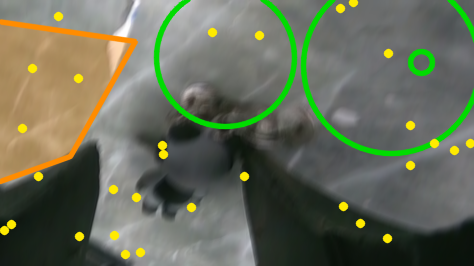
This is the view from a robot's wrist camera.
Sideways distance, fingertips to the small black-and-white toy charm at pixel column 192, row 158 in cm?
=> 0.8 cm right
